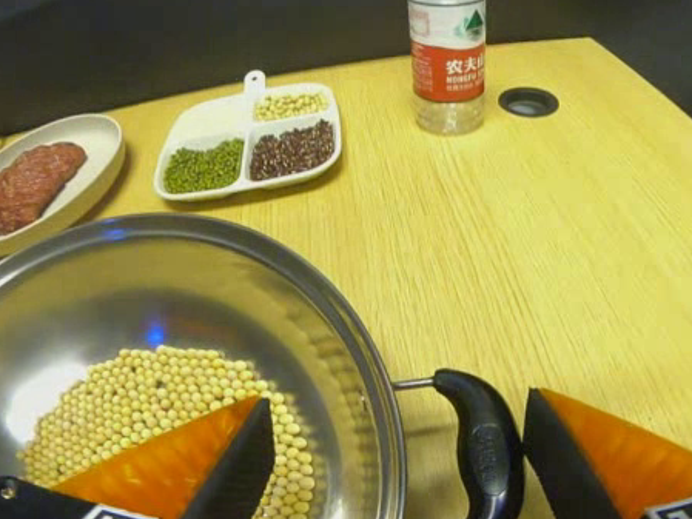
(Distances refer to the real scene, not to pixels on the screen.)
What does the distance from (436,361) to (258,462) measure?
133 millimetres

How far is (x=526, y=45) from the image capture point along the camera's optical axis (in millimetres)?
481

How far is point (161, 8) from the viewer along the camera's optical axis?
430mm

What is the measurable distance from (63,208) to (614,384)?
0.402m

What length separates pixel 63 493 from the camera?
82mm

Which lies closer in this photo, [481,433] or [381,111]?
[481,433]

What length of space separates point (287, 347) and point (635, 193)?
0.256 m

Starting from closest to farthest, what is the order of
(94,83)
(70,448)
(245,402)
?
(245,402) < (70,448) < (94,83)

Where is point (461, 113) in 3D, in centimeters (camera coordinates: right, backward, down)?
(9.0, -36.6, -13.0)

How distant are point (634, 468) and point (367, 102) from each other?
41.7 cm

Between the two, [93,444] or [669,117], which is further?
[669,117]

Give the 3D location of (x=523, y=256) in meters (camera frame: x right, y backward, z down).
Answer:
(0.105, -0.281, 0.000)

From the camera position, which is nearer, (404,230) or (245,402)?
(245,402)

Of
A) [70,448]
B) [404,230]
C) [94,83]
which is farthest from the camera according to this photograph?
[94,83]

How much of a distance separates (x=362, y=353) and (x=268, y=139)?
0.288 meters

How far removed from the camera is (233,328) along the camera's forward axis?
0.781ft

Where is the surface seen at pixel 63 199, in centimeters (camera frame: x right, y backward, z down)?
(-26.5, -40.8, -5.5)

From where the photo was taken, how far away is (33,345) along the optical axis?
0.795 ft

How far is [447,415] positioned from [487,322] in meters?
0.063

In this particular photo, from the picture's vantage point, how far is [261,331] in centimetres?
22.8

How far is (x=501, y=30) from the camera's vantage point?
46.8 cm

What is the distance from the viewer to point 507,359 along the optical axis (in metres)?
0.237

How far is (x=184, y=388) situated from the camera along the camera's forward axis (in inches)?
9.28
